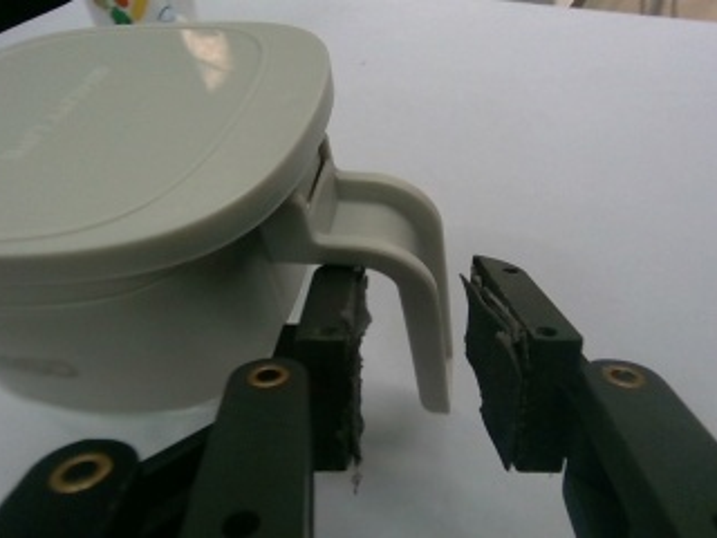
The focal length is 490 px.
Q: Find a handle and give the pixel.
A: x=415, y=283
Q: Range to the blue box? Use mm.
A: No blue box in view, so I can't say.
